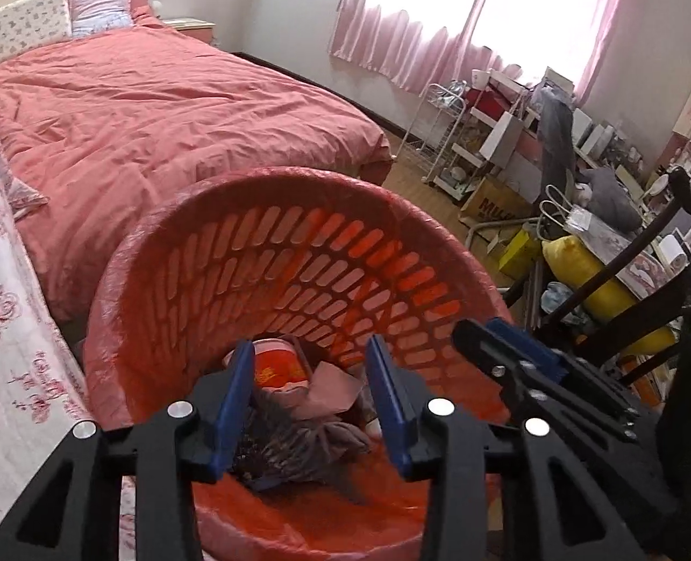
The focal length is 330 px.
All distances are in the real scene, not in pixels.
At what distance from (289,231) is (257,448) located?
224mm

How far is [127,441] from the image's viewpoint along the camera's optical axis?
0.06 m

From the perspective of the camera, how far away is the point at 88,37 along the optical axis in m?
1.00

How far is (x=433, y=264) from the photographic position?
0.28 metres

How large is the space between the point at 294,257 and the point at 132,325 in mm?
186

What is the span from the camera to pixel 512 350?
0.14 m

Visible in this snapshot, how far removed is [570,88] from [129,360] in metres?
2.13

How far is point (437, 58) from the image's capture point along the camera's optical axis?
172.1 centimetres

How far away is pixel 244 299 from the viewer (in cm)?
32.9

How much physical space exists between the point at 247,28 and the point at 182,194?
10.311ft

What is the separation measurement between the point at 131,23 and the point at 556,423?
2.35 m

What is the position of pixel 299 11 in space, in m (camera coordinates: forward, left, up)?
(2.009, 0.308, 2.164)

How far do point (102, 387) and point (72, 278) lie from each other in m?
0.43

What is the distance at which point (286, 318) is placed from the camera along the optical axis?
0.38m

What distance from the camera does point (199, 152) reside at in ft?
1.99

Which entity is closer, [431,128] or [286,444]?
[286,444]

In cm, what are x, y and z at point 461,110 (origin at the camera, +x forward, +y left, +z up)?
(156.5, -65.3, 90.8)

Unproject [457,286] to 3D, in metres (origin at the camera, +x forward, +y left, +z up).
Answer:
(0.267, -0.094, -0.005)

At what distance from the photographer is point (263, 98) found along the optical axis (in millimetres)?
912

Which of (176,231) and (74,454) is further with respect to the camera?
(176,231)

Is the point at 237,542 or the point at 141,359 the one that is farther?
the point at 141,359

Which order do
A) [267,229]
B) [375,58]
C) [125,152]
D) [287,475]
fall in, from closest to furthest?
[267,229], [287,475], [125,152], [375,58]

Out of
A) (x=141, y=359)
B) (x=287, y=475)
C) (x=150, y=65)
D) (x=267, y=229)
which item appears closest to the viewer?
(x=141, y=359)
